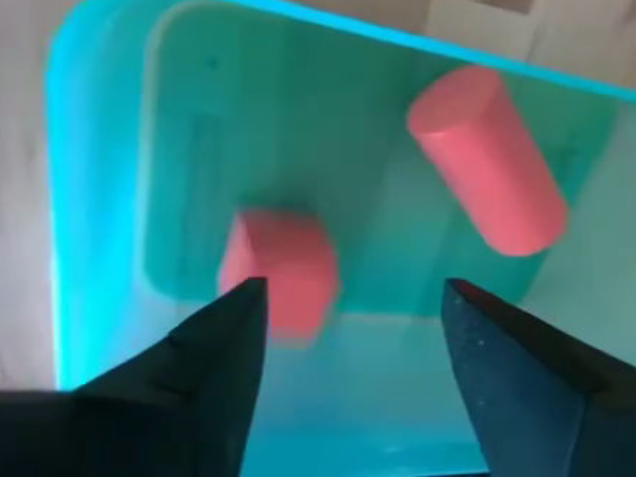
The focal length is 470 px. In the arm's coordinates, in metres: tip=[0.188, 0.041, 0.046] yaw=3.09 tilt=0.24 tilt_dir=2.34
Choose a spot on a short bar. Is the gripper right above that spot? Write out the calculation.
Short bar: at (488, 161)
Going straight down, the gripper lands at: (316, 184)
Offset right in the image: about 0.049 m
Offset up in the image: about 0.016 m
Image right, in the arm's axes = (cos(yaw), sin(yaw)) = (cos(3.09), sin(3.09)) = (-0.999, 0.052)
Image up, in the arm's axes = (-sin(yaw), cos(yaw)) = (-0.052, -0.999)
Move = offset right * image right + offset up * image up = 0.049 * (-0.999, 0.052) + 0.016 * (-0.052, -0.999) = (-0.050, -0.013) m
Target = tip + move = (0.188, 0.041) + (-0.050, -0.013) = (0.138, 0.028) m
Distance to move = sqrt((-0.050)^2 + (-0.013)^2) = 0.052 m
Lined up (within 0.02 m)? 0.052 >= 0.02, so no
